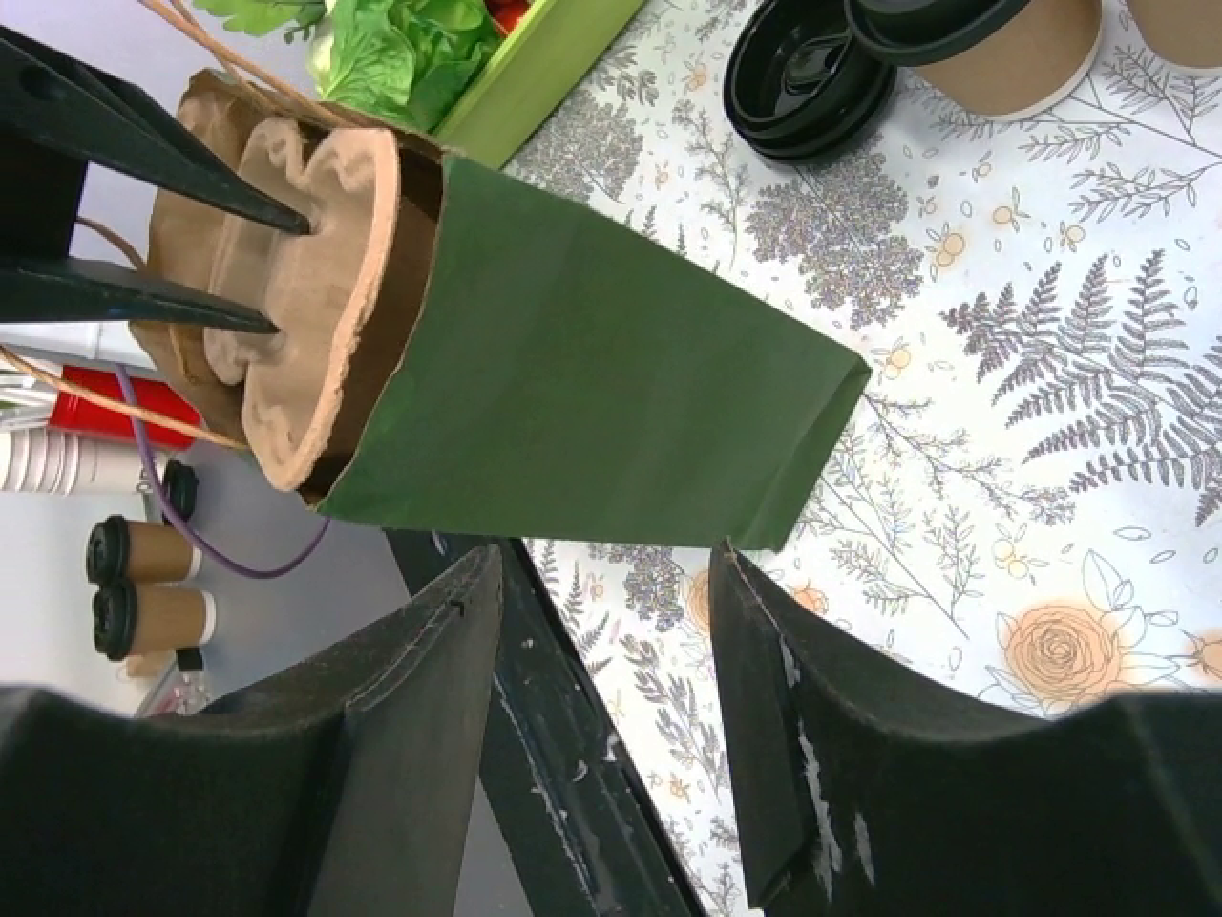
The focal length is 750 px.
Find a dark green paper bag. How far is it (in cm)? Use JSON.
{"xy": [587, 390], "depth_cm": 24.0}
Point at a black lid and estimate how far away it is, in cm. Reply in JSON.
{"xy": [107, 545], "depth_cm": 83.7}
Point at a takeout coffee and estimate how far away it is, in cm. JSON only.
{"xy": [1007, 58], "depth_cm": 29.8}
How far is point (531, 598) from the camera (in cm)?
53.1
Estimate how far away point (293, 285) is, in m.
0.255
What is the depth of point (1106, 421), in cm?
31.6
